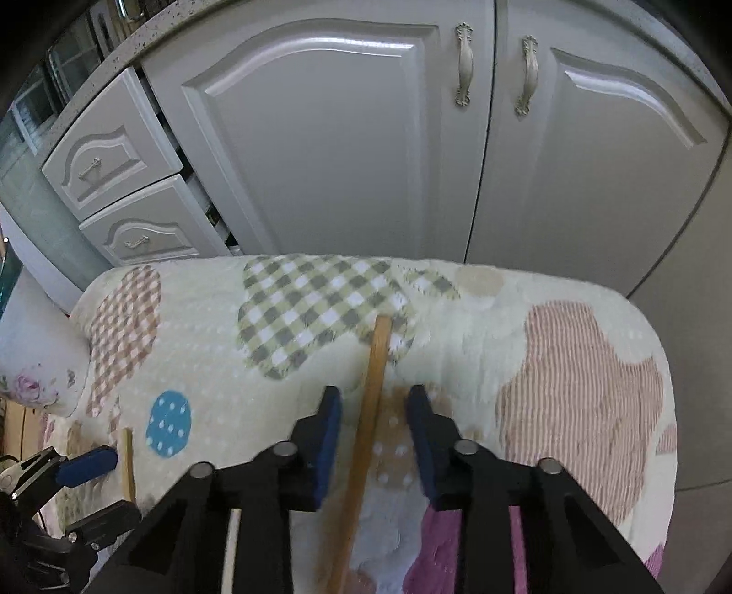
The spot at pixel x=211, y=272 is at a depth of 177 mm.
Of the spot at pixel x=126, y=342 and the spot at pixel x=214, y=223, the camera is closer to the spot at pixel x=126, y=342.
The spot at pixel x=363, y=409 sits 123 mm from the camera.
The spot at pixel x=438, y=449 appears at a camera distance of 79 mm.
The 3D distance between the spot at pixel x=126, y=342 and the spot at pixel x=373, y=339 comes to 195 mm.
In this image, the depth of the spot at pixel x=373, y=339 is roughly 138 mm.
